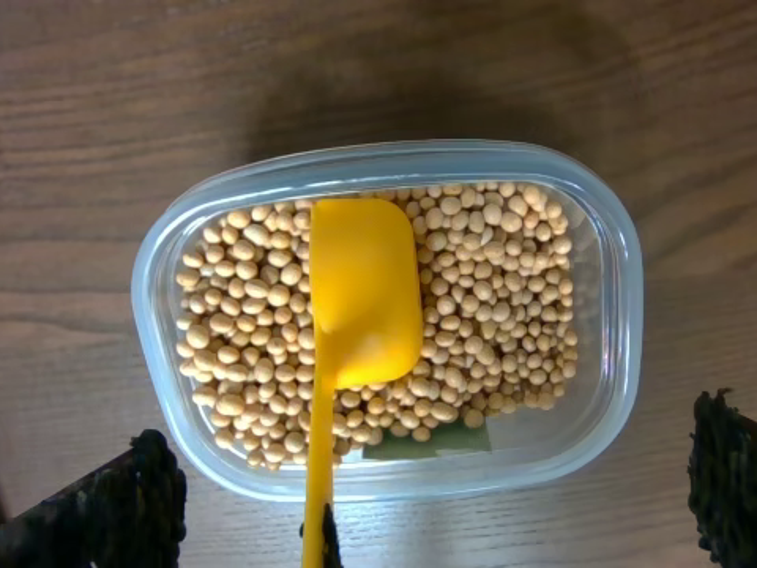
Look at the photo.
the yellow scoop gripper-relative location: 1.6 cm left / 0.8 cm up / 7.0 cm forward.
